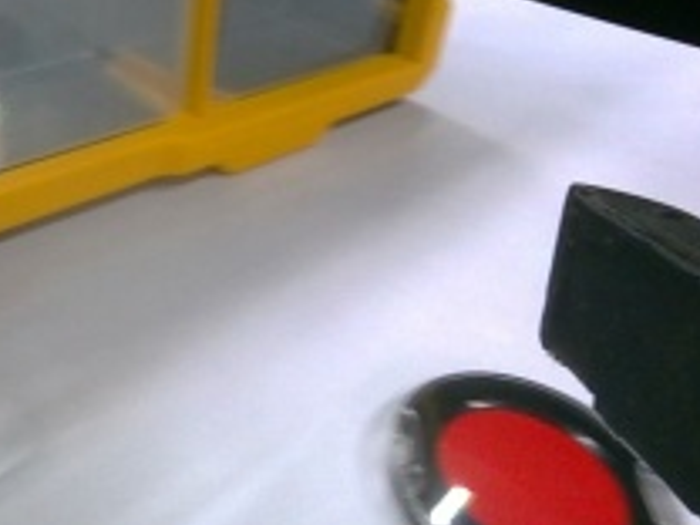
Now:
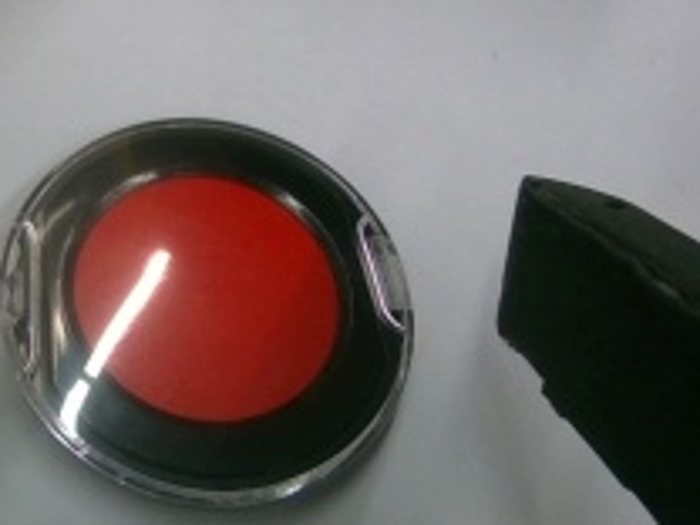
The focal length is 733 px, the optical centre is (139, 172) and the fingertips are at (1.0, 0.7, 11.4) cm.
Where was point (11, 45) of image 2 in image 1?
[382, 313]
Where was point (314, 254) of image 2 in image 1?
[606, 475]
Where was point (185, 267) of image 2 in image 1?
[515, 462]
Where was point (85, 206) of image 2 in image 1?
[444, 411]
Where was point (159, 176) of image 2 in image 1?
[491, 406]
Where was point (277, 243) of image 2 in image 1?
[578, 462]
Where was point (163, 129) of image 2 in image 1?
[493, 378]
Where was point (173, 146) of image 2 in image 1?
[500, 389]
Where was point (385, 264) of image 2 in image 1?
[660, 496]
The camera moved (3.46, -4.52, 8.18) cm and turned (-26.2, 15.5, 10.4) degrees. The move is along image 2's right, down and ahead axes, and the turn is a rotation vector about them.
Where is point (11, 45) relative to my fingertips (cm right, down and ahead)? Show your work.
Match in image 1: (382, 313)
Lens distortion: small
With the camera's turn undone = (382, 313) rotated by (26.2, -15.5, -10.4) degrees = (167, -55)
Disparity in x = 167 - 11 = 156 px
Pixels from centre = 167 - 139 = 28 px
Depth = (focal length · move right - pixels from centre · move ahead) / disparity = (733 · 3.46 - 28 · 8.18) / 156 = (2536.18 - 229.04) / 156 = 2307.14 / 156 = 14.8 cm
Right of the camera = (x - centre x) · depth / focal length = (11 - 139) · 14.8 / 733 = -2.6 cm
Down from the camera = (y - centre y) · depth / focal length = (45 - 172) · 14.8 / 733 = -2.6 cm
From the fingertips = (right, down, depth) - fingertips = (-2.6, -2.6, 14.8) - (1.0, 0.7, 11.4) = (-3.6, -3.3, 3.4) cm
Between the fingers? no
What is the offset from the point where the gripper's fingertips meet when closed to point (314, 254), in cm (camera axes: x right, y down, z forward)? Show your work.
Match in image 1: (606, 475)
Lens distortion: small
With the camera's turn undone = (606, 475) rotated by (26.2, -15.5, -10.4) degrees = (357, 53)
Disparity in y = 53 - 254 = -201 px
Pixels from centre = 53 - 172 = -119 px
Depth = (focal length · move down - pixels from centre · move ahead) / disparity = (733 · (-4.52) - (-119) · 8.18) / (-201) = (-3313.16 - (-973.42)) / (-201) = -2339.74 / (-201) = 11.6 cm
Right of the camera = (x - centre x) · depth / focal length = (314 - 139) · 11.6 / 733 = 2.8 cm
Down from the camera = (y - centre y) · depth / focal length = (254 - 172) · 11.6 / 733 = 1.3 cm
From the fingertips = (right, down, depth) - fingertips = (2.8, 1.3, 11.6) - (1.0, 0.7, 11.4) = (1.8, 0.6, 0.2) cm
Between the fingers? yes
